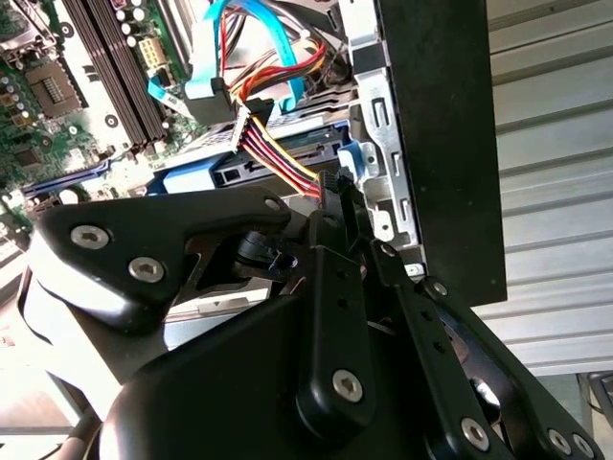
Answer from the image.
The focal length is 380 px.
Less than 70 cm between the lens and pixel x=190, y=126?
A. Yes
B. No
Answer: A.
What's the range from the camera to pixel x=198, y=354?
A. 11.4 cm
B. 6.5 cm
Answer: B.
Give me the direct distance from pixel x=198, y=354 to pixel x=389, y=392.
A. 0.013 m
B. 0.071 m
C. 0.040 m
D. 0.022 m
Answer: C.
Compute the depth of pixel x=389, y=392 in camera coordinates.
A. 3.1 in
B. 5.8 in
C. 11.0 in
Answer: A.
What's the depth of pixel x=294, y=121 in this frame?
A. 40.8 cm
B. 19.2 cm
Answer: B.
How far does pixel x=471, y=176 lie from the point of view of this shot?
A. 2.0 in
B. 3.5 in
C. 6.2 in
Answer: C.
